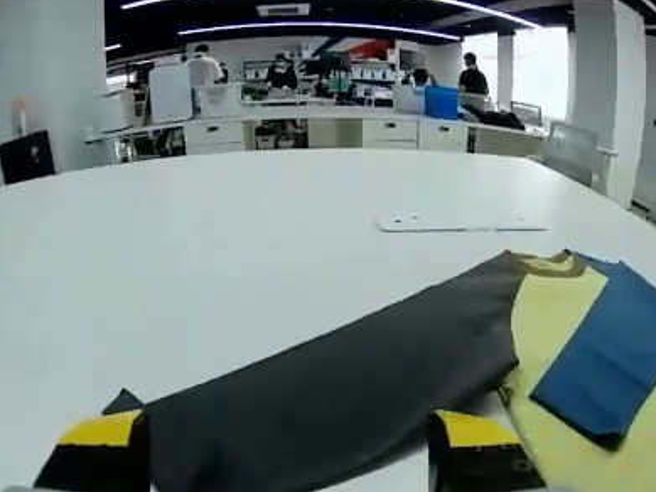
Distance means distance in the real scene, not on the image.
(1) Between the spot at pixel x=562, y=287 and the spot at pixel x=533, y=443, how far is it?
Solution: 0.22 m
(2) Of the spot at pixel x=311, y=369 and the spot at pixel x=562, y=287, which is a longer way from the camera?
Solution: the spot at pixel x=562, y=287
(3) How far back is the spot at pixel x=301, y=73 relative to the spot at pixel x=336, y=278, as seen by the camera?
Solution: 5.27 m
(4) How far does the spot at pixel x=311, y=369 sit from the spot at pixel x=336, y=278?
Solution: 0.13 m
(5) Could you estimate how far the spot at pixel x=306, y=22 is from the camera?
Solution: 5.72 m
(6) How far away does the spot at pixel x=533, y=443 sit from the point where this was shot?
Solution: 0.17 m
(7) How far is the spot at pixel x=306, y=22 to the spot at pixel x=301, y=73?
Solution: 1.21 m
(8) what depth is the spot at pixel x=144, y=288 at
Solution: 0.33 m
